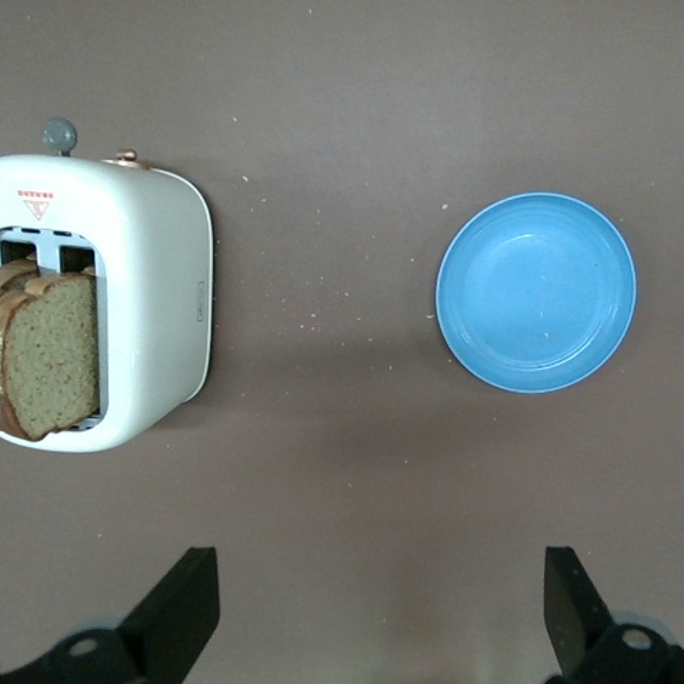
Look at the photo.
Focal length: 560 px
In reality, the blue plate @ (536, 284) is 19.7 centimetres wide.
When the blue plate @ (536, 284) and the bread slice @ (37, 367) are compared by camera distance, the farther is the blue plate.
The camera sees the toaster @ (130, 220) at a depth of 39.7 centimetres.
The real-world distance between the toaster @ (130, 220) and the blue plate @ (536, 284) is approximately 36.7 centimetres.
